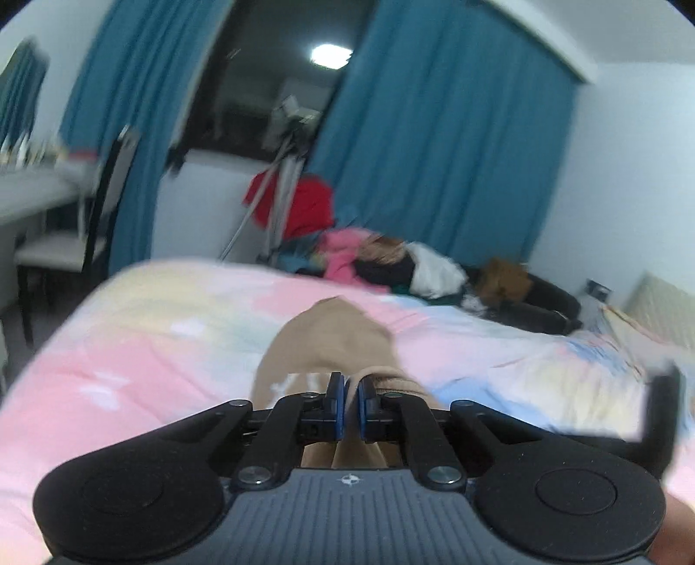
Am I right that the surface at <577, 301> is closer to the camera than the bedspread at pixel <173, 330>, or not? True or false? false
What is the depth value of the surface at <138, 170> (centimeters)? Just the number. 125.1
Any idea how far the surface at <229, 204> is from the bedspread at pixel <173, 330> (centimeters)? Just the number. 134.6
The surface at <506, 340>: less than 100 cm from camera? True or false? true
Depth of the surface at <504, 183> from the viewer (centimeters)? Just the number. 180.4
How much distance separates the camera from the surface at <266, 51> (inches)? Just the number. 55.0
